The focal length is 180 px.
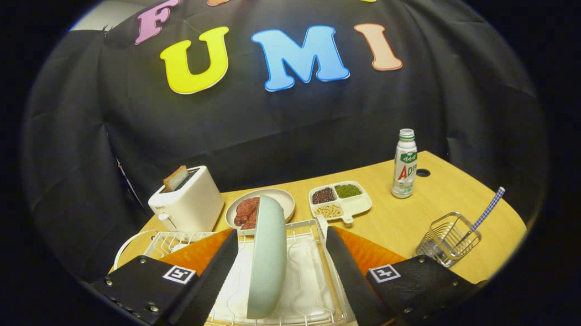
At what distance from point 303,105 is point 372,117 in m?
0.314

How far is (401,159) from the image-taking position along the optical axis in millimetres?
383

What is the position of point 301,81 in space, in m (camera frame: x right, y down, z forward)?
(0.043, -0.367, 0.642)

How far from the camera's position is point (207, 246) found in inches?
4.19

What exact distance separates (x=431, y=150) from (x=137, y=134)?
4.934 feet

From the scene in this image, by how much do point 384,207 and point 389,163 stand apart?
287 millimetres

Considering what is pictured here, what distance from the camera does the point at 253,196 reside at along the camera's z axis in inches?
21.63

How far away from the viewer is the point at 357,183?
505 millimetres

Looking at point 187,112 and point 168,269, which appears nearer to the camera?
point 168,269

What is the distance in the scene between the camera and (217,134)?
670 mm

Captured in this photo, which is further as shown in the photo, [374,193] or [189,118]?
[189,118]

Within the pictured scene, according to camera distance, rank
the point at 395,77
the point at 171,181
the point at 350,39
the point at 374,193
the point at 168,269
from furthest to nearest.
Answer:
1. the point at 395,77
2. the point at 350,39
3. the point at 374,193
4. the point at 171,181
5. the point at 168,269

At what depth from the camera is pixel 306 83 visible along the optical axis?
64.7cm

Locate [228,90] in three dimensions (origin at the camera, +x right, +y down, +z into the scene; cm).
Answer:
(-23.8, -32.1, 62.0)

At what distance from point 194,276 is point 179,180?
44.3cm

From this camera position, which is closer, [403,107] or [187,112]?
[187,112]

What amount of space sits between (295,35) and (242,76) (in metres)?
0.305

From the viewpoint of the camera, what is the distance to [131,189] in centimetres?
71.2

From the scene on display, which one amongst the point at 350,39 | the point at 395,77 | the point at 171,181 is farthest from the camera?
the point at 395,77

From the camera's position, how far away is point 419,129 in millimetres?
736

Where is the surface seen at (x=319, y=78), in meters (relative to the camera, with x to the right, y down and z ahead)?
(0.120, -0.390, 0.646)

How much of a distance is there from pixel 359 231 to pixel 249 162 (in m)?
0.518

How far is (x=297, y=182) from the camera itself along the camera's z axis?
63.8cm
